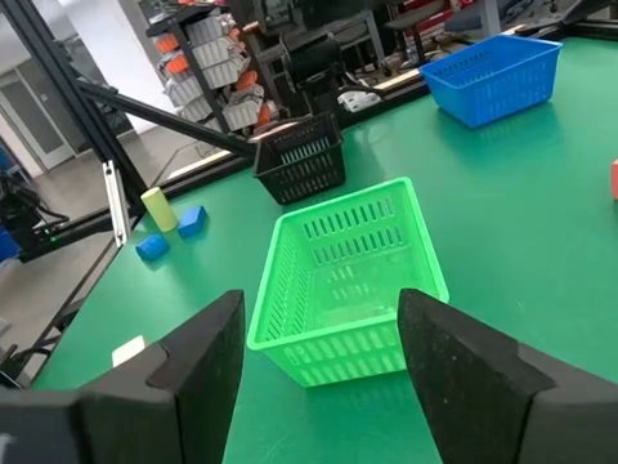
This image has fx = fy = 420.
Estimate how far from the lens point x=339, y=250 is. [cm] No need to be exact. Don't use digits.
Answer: Thirty-five centimetres.
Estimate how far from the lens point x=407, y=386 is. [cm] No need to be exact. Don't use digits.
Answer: Twenty-four centimetres.
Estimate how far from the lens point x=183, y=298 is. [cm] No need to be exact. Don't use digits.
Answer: Forty-two centimetres.
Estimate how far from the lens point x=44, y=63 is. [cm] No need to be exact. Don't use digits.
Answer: Fifty-nine centimetres.
